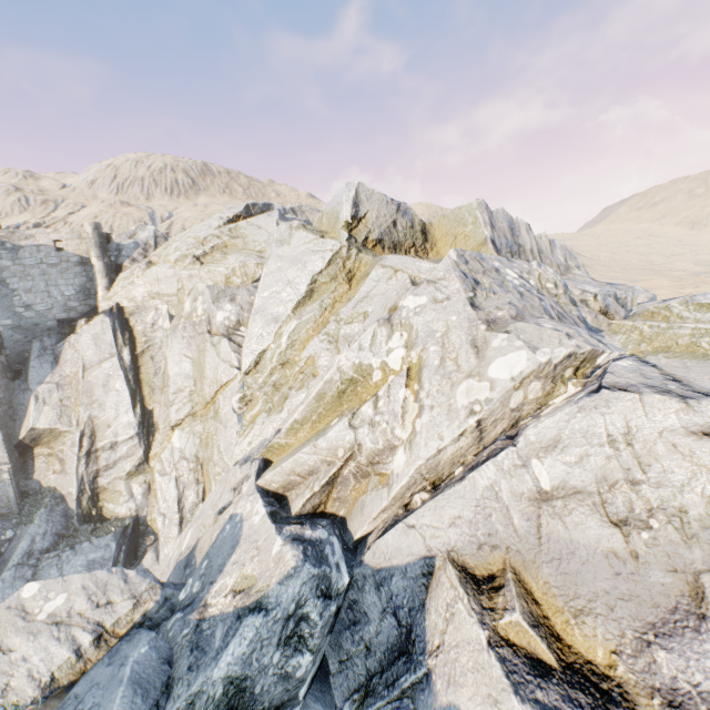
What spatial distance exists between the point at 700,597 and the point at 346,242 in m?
15.3

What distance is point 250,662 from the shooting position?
17.5 ft

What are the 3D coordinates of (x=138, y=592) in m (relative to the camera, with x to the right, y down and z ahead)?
(-5.03, 5.52, 8.23)

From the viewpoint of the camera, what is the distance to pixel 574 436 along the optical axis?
537 cm

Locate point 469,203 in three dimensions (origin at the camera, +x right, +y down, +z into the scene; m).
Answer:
(5.73, -7.56, 17.72)

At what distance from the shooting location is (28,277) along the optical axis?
23406 mm

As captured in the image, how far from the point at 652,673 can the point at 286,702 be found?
5.15 meters

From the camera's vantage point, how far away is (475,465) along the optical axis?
6484mm

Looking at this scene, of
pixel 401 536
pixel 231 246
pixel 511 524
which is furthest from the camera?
pixel 231 246

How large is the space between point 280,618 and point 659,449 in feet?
19.9

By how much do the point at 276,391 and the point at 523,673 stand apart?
1265 centimetres

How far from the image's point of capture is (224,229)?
25344 millimetres

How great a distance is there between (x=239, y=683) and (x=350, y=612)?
1.93 metres

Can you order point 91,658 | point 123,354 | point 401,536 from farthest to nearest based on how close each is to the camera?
point 123,354 → point 91,658 → point 401,536

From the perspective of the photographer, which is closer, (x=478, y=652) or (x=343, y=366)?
(x=478, y=652)

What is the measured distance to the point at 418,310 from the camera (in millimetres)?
8922

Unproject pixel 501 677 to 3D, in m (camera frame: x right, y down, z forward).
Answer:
(1.60, 3.51, 3.87)

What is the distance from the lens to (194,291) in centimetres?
2073

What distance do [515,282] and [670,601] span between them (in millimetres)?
8648

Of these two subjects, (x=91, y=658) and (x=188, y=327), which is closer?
(x=91, y=658)

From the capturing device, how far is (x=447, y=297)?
343 inches

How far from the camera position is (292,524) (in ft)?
24.7

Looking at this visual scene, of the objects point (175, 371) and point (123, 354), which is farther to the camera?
point (123, 354)
